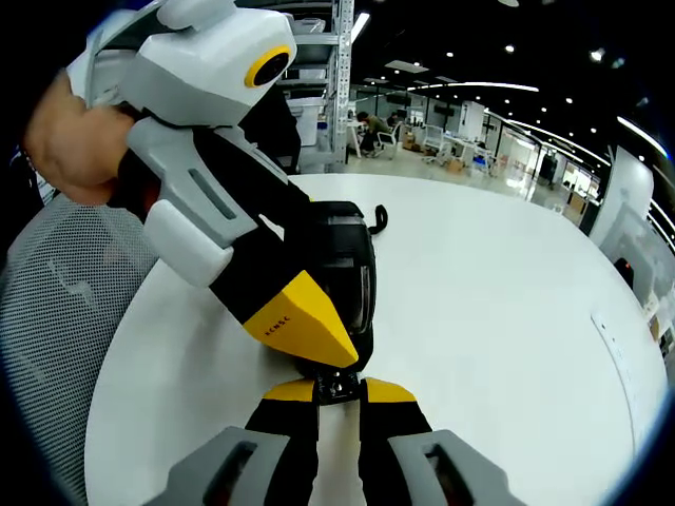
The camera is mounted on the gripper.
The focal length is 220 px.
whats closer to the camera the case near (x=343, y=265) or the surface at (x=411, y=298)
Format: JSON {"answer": "case near (x=343, y=265)"}
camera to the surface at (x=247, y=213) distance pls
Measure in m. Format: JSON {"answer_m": 0.085}
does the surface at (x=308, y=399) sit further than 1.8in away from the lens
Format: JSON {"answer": true}
